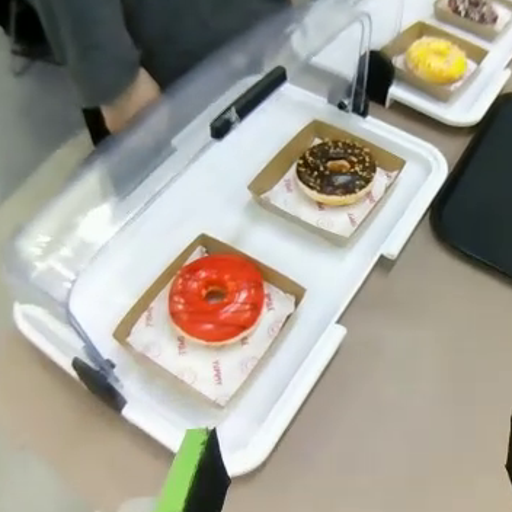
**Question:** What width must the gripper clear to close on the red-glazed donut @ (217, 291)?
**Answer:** My estimate is 0.090 metres.

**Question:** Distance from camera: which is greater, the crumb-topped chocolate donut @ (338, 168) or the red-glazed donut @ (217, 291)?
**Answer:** The crumb-topped chocolate donut is the more distant one.

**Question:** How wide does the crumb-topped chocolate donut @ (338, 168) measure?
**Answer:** About 0.089 metres.

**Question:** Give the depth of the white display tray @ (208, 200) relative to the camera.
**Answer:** Its depth is about 0.592 metres.

